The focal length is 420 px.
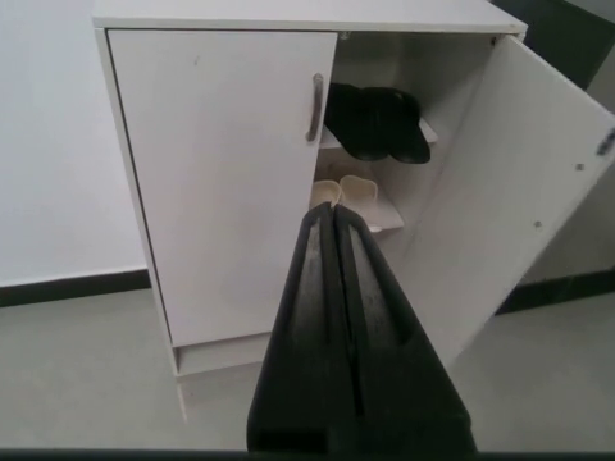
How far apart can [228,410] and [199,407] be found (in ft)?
0.21

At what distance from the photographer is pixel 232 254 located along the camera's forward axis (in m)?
0.67

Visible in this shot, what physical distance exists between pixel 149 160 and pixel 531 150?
0.47 metres

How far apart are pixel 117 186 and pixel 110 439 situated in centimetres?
50.5

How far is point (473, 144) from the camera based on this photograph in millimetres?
637

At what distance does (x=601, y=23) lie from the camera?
1.987ft

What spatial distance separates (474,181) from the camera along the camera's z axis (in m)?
0.65

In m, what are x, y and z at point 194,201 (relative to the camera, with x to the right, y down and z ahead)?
(-0.155, -0.040, 0.570)

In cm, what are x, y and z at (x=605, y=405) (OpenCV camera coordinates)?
(73.8, 43.4, 104.7)

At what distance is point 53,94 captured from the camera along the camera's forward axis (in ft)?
2.28

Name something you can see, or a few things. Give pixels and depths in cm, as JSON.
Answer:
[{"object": "black slippers", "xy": [377, 122], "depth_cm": 69.4}, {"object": "white slippers", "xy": [352, 194], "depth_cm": 89.2}]

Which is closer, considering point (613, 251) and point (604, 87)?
point (604, 87)

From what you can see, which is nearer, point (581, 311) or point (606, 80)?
point (606, 80)

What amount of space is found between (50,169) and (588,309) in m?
1.44

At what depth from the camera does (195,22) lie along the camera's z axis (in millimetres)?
410

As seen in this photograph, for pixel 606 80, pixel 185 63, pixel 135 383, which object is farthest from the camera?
pixel 135 383

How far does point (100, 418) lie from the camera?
858 mm

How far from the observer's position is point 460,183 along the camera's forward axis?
0.68 m
